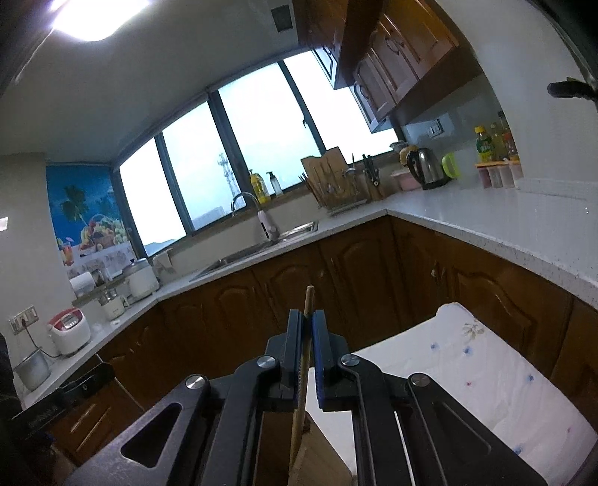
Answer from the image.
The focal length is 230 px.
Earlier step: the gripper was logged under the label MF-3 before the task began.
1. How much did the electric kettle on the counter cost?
Can't tell from the photo.
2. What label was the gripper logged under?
The gripper was logged under the label MF-3.
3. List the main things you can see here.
Cabinets, countertop, sink, faucet, windows, kettle, cutting board, bottles, gripper.
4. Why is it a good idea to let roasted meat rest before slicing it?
Resting helps the meat hold on to its juices when it is cut.
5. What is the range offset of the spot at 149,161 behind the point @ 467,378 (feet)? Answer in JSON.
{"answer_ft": 4.5}
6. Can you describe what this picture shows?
A tilted view of a kitchen with brown wooden cabinets, a pale countertop, a sink under a row of windows, and a dark gripper in the foreground.
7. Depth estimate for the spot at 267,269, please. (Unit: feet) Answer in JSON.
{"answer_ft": 3.4}
